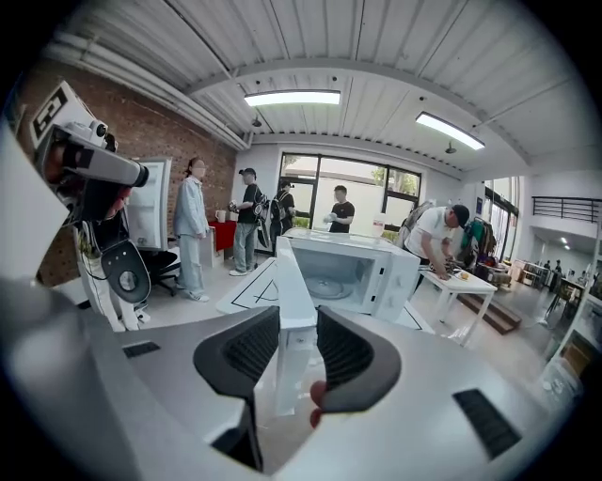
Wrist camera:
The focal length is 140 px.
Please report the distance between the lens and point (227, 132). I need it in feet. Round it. roughly 7 ft
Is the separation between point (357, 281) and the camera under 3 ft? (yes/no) yes
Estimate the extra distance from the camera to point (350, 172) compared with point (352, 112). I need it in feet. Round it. roughly 5 ft
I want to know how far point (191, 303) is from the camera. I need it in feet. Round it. roughly 4 ft
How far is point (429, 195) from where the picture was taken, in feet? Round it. roughly 9 ft
